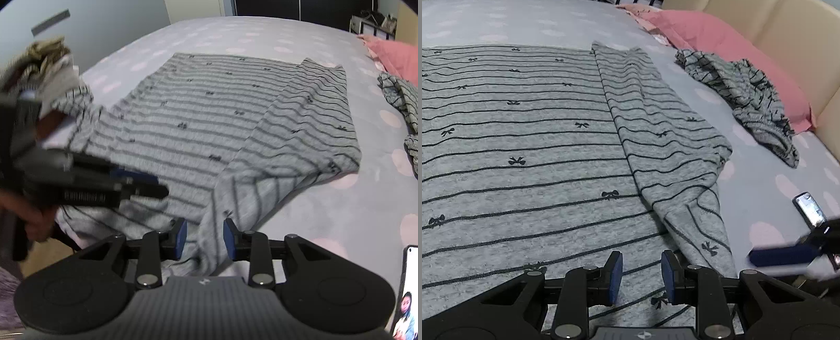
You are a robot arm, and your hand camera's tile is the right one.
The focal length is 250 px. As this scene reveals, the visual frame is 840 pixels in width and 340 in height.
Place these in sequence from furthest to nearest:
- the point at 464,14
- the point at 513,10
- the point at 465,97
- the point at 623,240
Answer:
the point at 513,10 > the point at 464,14 > the point at 465,97 > the point at 623,240

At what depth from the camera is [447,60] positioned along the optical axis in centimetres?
35.4

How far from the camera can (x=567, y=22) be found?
75.3 centimetres

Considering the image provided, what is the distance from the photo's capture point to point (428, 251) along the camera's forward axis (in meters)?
0.150

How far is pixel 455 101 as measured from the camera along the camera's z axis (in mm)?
283

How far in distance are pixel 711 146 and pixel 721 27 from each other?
76.7 centimetres

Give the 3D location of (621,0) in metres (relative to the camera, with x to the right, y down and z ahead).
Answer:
(-0.080, -1.223, 1.538)

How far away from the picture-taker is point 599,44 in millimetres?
596

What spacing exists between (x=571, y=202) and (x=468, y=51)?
1.399 feet

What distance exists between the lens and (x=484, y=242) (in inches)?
6.96

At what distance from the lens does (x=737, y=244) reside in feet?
0.883

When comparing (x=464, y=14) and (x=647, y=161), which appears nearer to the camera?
(x=647, y=161)

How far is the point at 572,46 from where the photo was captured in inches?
22.23

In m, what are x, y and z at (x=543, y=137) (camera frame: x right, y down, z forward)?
(-0.103, -0.039, 0.286)

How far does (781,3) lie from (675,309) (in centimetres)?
129.2

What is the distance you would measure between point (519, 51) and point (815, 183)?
28.62 inches

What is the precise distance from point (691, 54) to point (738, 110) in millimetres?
252

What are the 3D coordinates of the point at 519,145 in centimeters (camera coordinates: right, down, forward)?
(-12.5, -2.9, 26.5)

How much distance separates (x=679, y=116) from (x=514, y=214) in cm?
31.5

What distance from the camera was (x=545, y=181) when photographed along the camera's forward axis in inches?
9.60

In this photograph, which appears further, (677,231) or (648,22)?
(648,22)

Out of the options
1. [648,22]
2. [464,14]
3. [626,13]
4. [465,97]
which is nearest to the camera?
[465,97]

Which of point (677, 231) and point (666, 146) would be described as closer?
point (677, 231)
